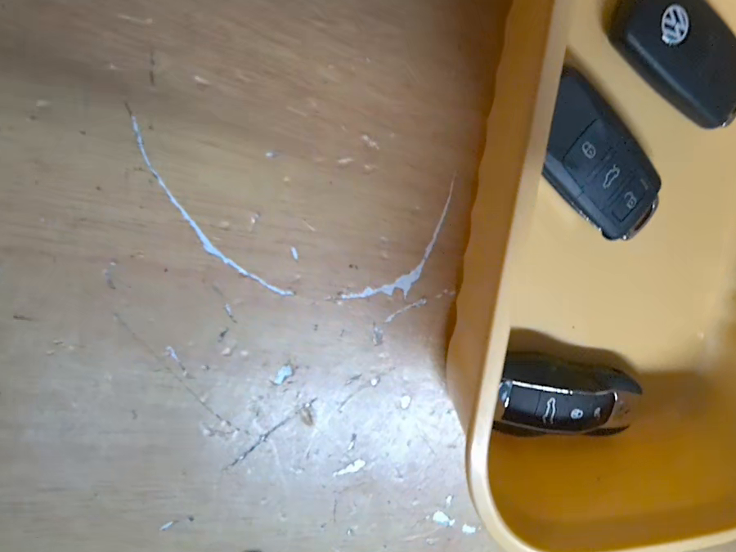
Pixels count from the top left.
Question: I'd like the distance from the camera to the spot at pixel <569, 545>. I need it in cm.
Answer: It's 18.4 cm away.

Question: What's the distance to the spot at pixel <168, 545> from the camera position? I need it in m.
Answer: Roughly 0.227 m.

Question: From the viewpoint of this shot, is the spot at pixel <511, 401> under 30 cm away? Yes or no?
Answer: yes

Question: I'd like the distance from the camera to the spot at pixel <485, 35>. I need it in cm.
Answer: Maybe 19.1 cm.

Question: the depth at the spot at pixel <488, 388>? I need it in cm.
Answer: The camera is 15.4 cm from the spot at pixel <488, 388>.

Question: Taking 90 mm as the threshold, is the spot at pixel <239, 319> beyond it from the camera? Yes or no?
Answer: yes

